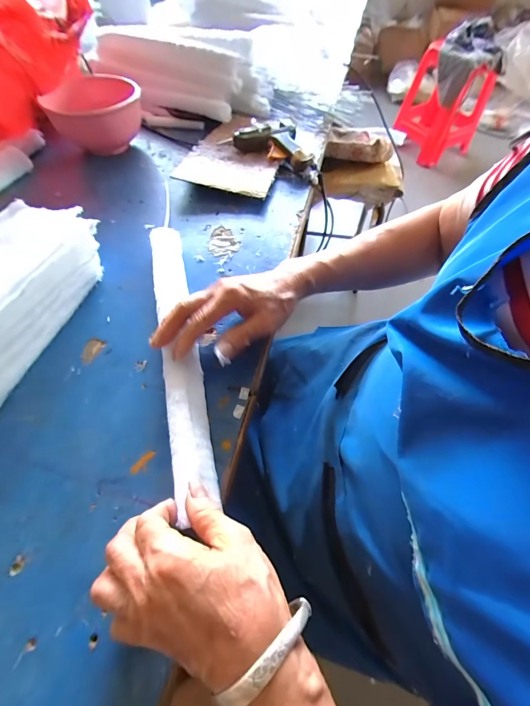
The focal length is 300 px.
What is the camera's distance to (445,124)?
1.533 m

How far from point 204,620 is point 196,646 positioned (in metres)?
0.012

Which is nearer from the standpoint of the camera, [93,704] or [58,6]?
[93,704]

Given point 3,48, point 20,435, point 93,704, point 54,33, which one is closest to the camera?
point 93,704

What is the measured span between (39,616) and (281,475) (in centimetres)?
22.9

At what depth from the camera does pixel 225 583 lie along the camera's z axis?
0.514ft

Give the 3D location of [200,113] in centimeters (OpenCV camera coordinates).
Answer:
(-12.2, -44.9, 56.1)

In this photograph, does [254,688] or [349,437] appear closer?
[254,688]

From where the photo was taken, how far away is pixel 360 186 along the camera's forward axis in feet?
2.850

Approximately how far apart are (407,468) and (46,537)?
0.262 meters

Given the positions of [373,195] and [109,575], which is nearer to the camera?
[109,575]

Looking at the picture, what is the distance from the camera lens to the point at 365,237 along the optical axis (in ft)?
1.101

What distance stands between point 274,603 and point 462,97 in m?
2.115

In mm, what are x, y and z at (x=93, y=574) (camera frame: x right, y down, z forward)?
(-123, 159, 214)

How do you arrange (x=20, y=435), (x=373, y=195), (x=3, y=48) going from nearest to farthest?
(x=20, y=435), (x=3, y=48), (x=373, y=195)

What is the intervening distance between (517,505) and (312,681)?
0.124 m

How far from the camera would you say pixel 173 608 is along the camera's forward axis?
152 mm

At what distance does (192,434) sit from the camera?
0.247m

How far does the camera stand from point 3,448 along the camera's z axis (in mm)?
255

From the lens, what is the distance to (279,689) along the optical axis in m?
0.136

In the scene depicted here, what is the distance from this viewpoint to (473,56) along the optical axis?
4.420 feet

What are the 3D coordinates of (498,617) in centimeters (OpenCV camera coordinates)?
(8.9, 10.1, 11.4)

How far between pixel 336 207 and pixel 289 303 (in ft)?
3.477
